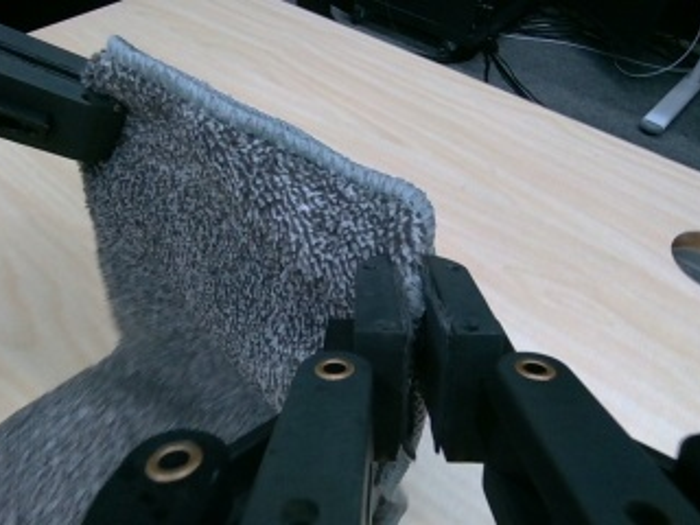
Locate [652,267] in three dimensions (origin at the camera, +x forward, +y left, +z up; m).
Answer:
(0.272, -0.178, -0.003)

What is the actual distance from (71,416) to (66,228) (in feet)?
0.43

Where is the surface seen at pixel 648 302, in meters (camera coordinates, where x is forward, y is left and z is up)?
(0.256, -0.165, -0.022)

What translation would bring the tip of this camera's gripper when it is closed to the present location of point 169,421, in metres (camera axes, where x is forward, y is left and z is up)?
(0.075, 0.083, -0.055)

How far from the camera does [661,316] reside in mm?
251

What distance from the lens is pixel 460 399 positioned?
0.07 m

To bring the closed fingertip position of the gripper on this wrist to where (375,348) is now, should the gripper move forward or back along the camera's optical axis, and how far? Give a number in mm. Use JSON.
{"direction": "back", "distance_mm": 41}

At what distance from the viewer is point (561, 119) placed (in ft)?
1.20

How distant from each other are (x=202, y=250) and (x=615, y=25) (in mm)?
2062

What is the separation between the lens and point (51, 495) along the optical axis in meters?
0.17

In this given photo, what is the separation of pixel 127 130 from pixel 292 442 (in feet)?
0.37

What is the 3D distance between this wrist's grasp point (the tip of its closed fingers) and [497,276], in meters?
0.17

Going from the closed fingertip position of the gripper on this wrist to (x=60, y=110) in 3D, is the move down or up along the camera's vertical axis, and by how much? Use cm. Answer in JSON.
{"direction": "up", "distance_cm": 4.9}

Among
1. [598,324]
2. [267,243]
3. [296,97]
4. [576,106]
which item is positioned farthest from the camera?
[576,106]

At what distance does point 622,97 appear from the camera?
1.61 m

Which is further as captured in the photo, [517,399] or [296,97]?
[296,97]

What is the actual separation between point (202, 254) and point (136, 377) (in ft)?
0.32

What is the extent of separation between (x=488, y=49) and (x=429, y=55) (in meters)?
0.22

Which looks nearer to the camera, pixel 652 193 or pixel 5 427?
pixel 5 427

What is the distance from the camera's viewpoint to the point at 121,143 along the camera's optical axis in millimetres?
139

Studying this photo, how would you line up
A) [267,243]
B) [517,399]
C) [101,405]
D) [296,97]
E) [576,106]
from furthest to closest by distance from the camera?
[576,106]
[296,97]
[101,405]
[267,243]
[517,399]

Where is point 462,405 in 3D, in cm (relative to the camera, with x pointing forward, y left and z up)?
(7.5, -1.8, -2.3)

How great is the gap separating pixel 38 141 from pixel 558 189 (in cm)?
28.8

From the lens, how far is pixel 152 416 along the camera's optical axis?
19.0cm

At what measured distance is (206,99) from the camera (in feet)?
0.36

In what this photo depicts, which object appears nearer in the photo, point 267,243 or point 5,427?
point 267,243

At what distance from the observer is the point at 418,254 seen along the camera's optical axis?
0.09 m
